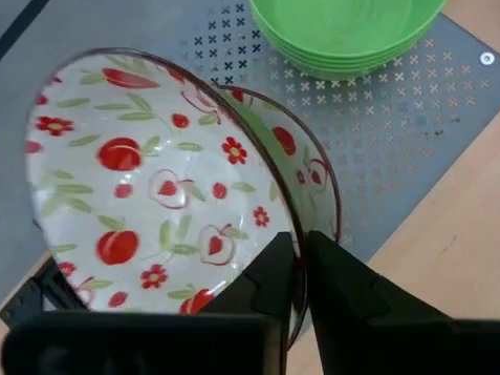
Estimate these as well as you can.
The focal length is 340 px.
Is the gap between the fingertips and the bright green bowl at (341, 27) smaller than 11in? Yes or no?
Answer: Yes
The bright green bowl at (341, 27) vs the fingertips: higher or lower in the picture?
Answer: Higher
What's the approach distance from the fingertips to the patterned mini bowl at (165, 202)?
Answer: About 1.8in
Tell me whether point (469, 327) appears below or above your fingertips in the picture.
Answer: Below
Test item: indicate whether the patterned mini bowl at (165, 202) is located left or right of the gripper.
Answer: Left
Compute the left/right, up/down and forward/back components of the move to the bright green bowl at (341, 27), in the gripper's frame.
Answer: 1.6in right; 3.1in up; 5.8in forward
